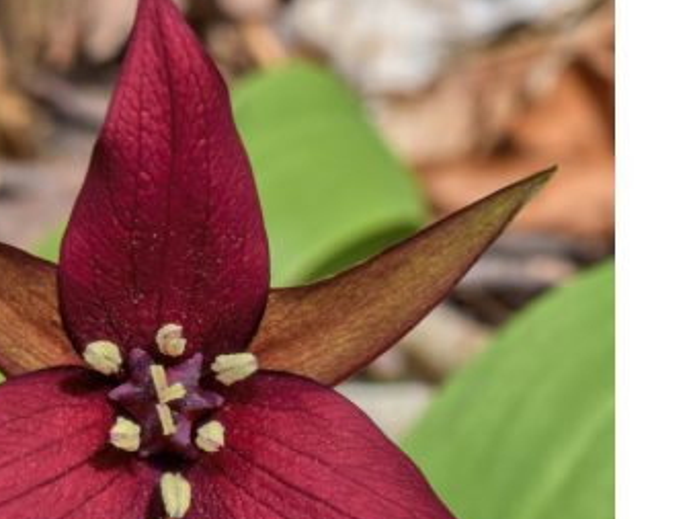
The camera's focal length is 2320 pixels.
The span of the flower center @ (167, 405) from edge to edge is 1.5 centimeters.
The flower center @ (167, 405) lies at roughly 19.0 centimeters from the camera.
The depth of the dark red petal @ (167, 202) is 18.7 centimeters.
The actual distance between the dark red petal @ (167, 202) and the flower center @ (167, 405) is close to 1.7 centimeters.
